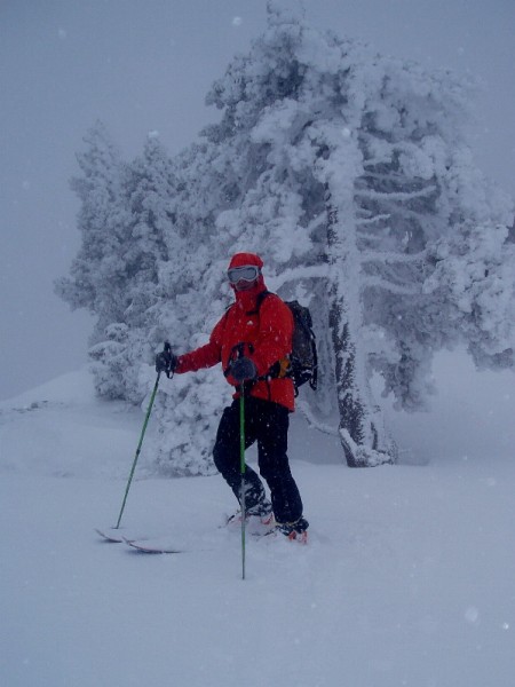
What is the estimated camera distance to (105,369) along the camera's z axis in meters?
20.4

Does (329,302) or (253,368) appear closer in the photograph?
(253,368)

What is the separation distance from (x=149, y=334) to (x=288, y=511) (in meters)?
12.7

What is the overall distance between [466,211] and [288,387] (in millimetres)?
7472

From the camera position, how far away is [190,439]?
10.8m

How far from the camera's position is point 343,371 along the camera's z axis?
1004 cm

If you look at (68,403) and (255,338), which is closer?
(255,338)

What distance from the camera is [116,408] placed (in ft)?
64.7

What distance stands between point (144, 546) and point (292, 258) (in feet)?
26.5

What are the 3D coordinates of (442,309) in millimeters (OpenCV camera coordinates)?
(3770, -689, 10367)

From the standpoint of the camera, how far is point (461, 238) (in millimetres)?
9555

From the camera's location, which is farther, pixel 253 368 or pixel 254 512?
pixel 254 512

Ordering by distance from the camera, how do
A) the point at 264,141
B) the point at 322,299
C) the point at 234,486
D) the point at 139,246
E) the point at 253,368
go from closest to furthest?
the point at 253,368, the point at 234,486, the point at 264,141, the point at 322,299, the point at 139,246

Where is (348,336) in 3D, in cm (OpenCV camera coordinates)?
(179, -15, 1000)

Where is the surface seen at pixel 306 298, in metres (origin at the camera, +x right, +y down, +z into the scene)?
(1.13, -1.05, 11.81)

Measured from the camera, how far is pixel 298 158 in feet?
31.4

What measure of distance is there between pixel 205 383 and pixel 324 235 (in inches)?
162

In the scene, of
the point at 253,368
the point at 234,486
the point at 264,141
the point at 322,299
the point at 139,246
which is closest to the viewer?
the point at 253,368

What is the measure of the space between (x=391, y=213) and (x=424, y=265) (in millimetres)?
1553

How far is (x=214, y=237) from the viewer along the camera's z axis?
11.4 metres

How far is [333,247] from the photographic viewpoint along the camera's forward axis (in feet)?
33.0

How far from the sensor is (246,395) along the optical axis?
449 centimetres

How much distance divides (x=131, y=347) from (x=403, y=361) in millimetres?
11009
